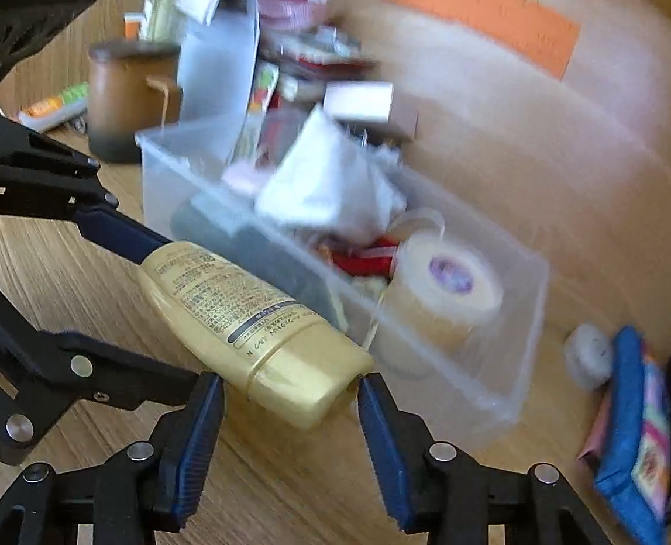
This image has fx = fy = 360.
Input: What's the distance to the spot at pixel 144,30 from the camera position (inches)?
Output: Estimated at 11.8 in.
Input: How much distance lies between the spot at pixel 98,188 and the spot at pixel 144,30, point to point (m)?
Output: The distance is about 0.308 m.
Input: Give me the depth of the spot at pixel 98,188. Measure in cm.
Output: Somewhere near 13.3 cm.
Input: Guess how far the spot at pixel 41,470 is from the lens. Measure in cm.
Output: Estimated at 5.2 cm.
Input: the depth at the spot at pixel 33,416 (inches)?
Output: It's about 2.3 in away.
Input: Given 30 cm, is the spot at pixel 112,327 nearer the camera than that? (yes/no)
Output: yes
